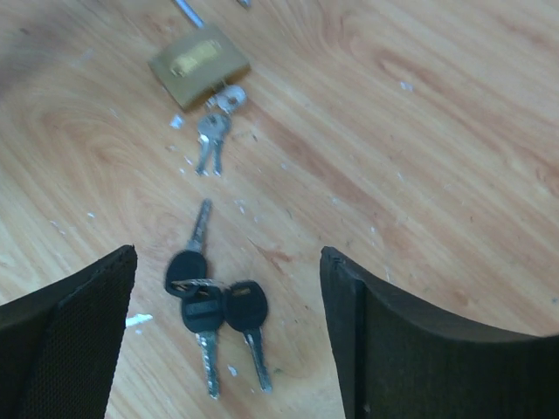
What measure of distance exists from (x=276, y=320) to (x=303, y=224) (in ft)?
0.200

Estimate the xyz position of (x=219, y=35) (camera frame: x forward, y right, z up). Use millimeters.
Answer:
(259, -42, 122)

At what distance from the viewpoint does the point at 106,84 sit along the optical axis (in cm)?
26.2

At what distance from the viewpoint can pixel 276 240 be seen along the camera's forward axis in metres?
0.237

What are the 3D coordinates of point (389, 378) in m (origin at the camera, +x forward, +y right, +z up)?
(0.082, 0.023, -0.036)

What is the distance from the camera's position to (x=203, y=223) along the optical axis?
0.236 metres

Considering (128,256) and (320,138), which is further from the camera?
(320,138)

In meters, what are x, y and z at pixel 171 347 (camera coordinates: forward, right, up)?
(0.218, -0.064, -0.082)

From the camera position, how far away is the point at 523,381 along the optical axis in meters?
0.049

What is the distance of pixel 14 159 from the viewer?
0.245 metres

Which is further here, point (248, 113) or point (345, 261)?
point (248, 113)

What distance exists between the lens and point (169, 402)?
21.0cm

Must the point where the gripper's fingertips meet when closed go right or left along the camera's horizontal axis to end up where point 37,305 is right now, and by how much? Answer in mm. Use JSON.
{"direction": "left", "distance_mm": 35}

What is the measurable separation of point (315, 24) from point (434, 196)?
0.494 feet

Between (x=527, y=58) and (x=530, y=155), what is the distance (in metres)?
0.074

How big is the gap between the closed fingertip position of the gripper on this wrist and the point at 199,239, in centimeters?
9.0

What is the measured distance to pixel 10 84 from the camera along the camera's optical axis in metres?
0.260

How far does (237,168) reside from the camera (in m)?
0.248

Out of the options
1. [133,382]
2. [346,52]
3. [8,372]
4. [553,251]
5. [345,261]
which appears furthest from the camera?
[346,52]

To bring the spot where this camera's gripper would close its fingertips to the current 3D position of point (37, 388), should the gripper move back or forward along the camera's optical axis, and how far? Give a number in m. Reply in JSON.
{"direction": "back", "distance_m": 0.075}

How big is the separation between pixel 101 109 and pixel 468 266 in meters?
0.263

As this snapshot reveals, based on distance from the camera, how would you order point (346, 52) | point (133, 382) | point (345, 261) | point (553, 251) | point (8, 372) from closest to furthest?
1. point (8, 372)
2. point (345, 261)
3. point (133, 382)
4. point (553, 251)
5. point (346, 52)

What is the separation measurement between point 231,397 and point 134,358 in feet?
0.200

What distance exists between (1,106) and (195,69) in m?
0.148

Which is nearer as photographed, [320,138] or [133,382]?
[133,382]

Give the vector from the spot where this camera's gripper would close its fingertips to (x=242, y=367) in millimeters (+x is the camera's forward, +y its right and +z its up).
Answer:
(69, -1, -73)

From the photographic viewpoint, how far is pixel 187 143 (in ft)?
0.826
